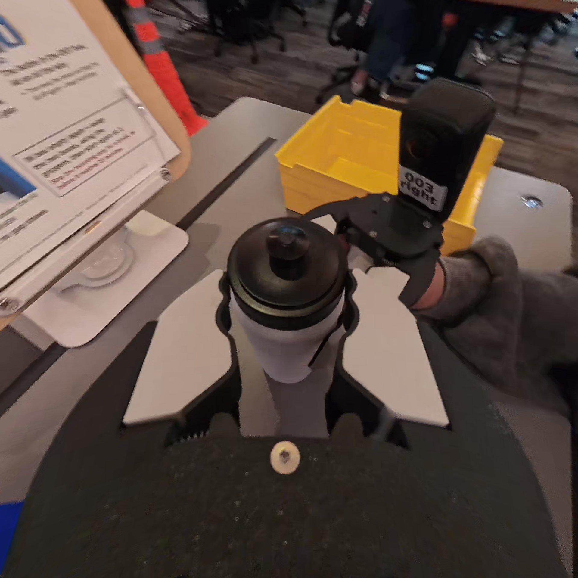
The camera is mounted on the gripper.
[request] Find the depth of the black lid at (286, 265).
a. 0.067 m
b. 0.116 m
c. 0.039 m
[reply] b
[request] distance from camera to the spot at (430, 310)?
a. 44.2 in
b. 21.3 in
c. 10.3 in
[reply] c
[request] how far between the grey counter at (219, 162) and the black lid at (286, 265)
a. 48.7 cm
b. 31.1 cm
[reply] a
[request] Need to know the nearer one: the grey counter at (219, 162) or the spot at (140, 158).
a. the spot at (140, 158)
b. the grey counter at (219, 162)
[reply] a
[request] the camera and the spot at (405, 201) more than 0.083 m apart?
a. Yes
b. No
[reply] a
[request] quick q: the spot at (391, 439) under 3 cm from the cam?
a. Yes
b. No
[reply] b
